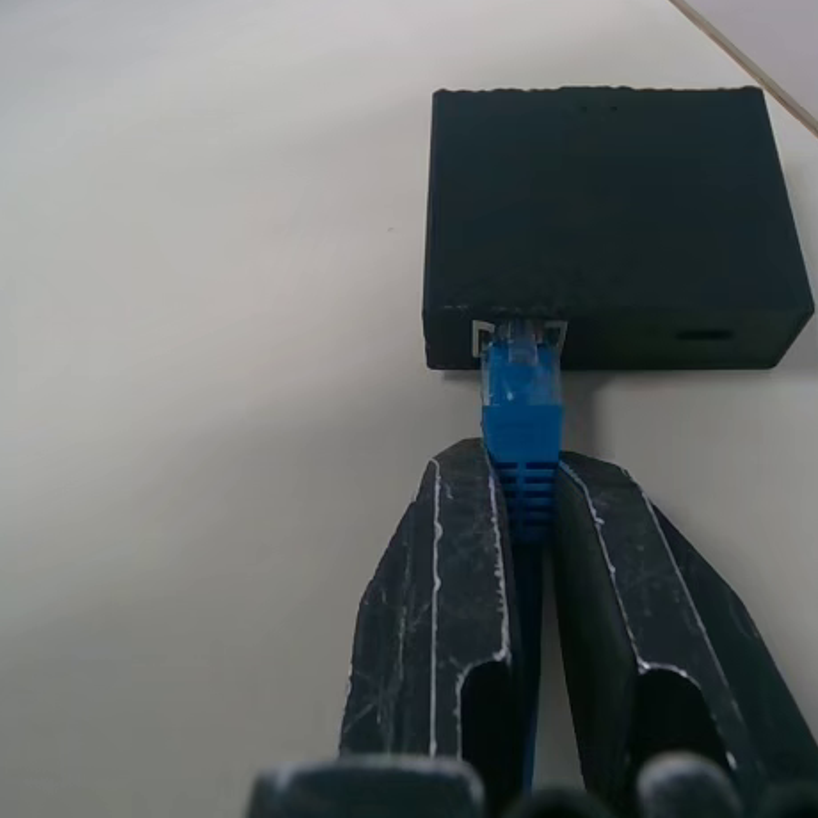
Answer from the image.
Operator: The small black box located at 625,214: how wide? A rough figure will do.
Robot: 5 centimeters.
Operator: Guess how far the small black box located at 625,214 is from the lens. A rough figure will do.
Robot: 10 centimeters.
